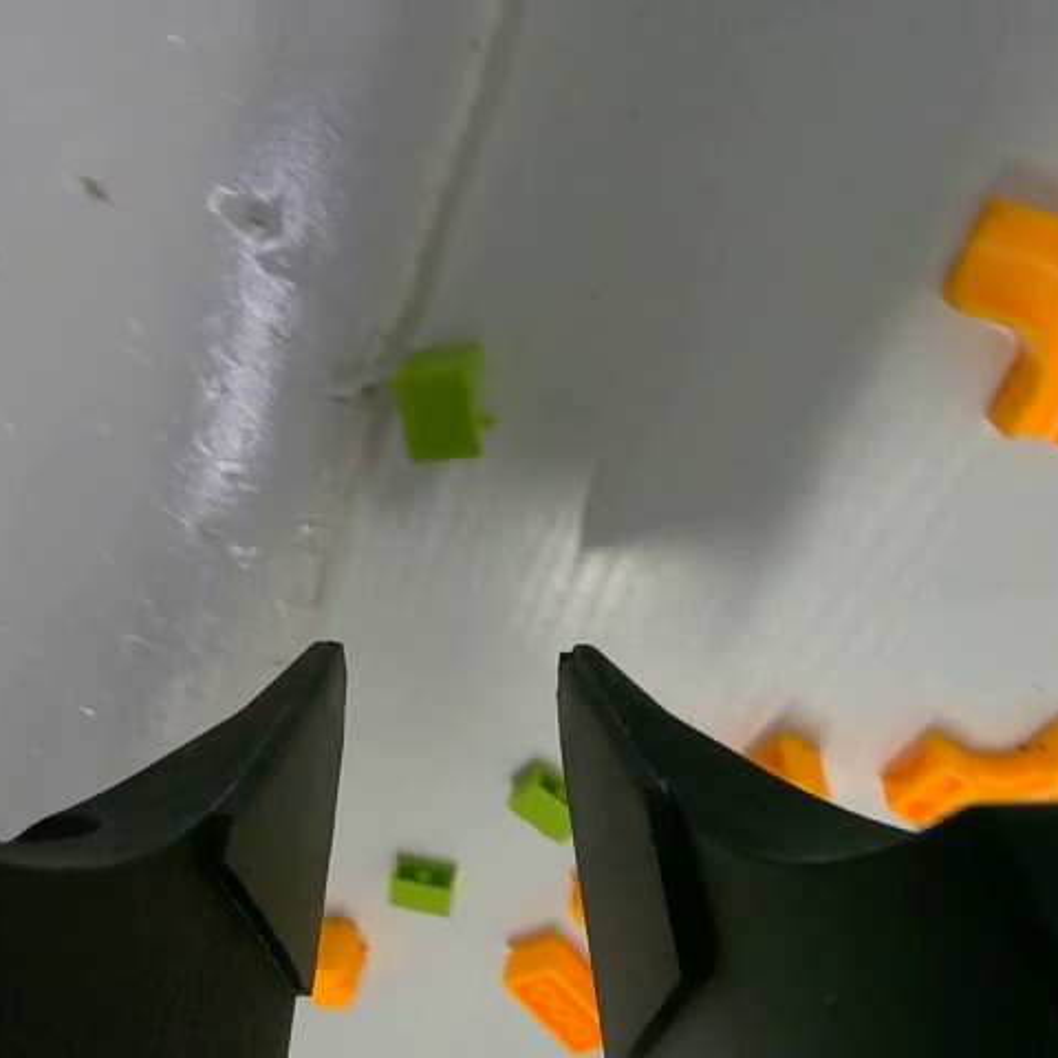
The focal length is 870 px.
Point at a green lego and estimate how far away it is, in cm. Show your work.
Position in the image: (437, 384)
Endpoints: (435, 350), (451, 456)
Size in the image = √((451 - 435)² + (456 - 350)²) = 107 px
True size ≈ 1.9 cm
Distance from the camera = focal length × true size / size in the image = 870 × 1.9 / 107 = 15.4 cm
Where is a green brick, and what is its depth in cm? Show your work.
Position in the image: (422, 882)
Endpoints: (394, 880), (452, 891)
Size in the image = √((452 - 394)² + (891 - 880)²) = 59 px
True size ≈ 1.5 cm
Distance from the camera = focal length × true size / size in the image = 870 × 1.5 / 59 = 22.1 cm
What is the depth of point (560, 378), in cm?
15.3
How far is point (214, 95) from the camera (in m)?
0.134
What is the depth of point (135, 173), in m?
0.142
